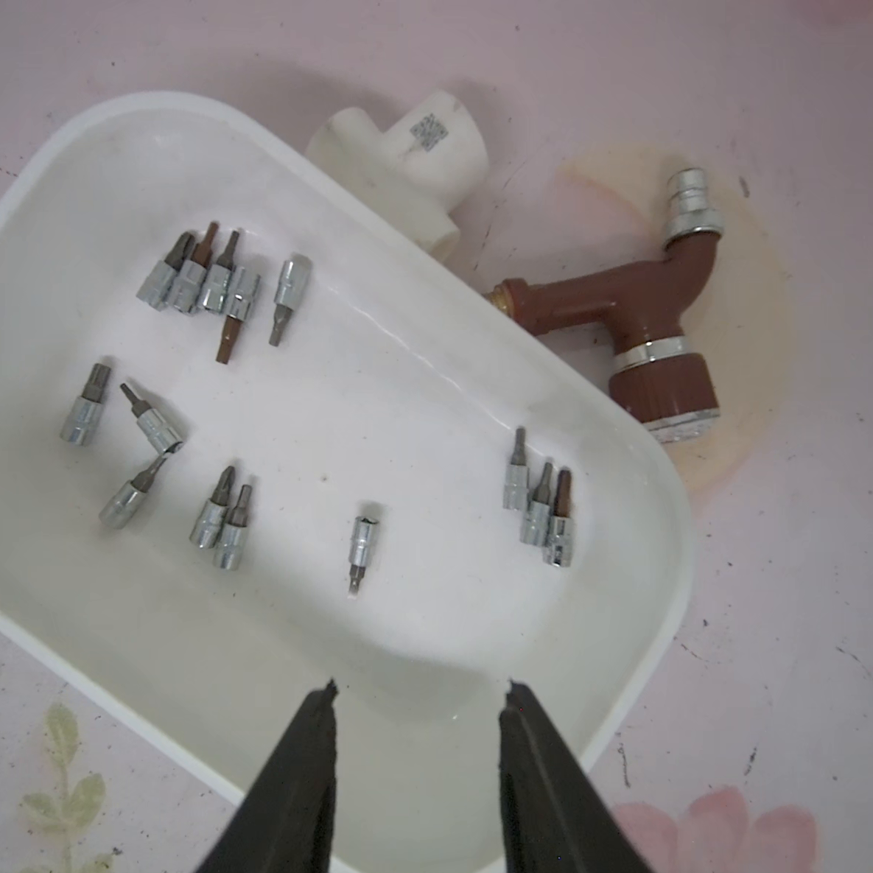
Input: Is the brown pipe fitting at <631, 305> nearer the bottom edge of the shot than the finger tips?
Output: Nope
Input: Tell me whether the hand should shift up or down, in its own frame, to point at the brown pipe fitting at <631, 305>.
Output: up
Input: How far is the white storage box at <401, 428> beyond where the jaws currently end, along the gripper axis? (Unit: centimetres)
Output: 13.3
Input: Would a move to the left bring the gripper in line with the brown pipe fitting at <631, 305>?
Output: Nope
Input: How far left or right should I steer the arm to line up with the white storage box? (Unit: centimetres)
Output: 0.7 left
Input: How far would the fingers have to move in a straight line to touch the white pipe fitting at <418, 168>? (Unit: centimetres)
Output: 16.8
